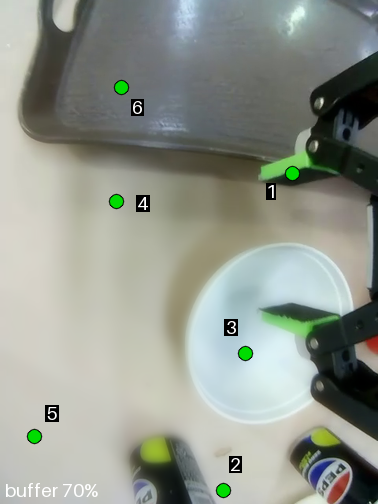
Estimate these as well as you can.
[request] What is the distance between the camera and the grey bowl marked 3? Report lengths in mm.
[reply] About 193 mm from the camera.
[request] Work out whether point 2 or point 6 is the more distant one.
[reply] Farther: point 2
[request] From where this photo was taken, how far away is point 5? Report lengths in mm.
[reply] I'd estimate 163 mm.
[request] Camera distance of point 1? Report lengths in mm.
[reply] I'd say 110 mm.
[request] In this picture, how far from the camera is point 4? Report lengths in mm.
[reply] The camera is 177 mm from point 4.
